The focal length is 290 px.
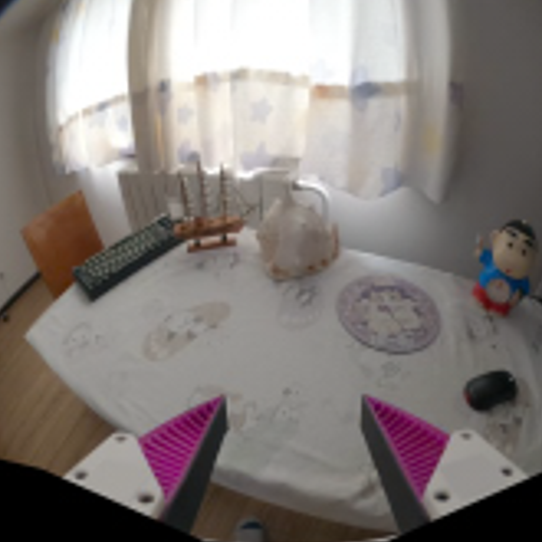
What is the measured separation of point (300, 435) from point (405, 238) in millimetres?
772

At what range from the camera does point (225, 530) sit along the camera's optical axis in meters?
0.74

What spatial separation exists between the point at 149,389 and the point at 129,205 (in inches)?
41.40

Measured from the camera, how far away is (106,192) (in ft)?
4.57

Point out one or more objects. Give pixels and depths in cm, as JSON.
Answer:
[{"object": "mouse", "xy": [491, 392], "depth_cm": 34.7}, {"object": "round patterned plate", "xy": [389, 316], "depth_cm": 54.1}, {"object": "cartoon figurine", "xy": [507, 264], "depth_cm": 43.5}, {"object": "white bag", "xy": [297, 234], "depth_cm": 59.2}, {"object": "table", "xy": [241, 369], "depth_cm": 46.2}]

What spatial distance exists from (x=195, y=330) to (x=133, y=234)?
39.3 centimetres

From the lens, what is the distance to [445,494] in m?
0.05

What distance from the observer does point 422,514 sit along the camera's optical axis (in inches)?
1.94

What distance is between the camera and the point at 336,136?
28.21 inches

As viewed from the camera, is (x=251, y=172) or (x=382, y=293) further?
(x=251, y=172)

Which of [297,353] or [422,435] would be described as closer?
[422,435]

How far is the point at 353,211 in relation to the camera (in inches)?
37.67

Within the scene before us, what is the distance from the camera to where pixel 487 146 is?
604 mm

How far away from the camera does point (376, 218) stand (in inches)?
36.53

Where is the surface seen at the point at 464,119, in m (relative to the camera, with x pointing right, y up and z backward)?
(0.546, 0.459, -0.603)

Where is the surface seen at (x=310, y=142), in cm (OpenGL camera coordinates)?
(10.6, 37.0, -76.4)

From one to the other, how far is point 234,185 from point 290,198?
1.258 ft

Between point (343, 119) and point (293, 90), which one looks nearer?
point (343, 119)
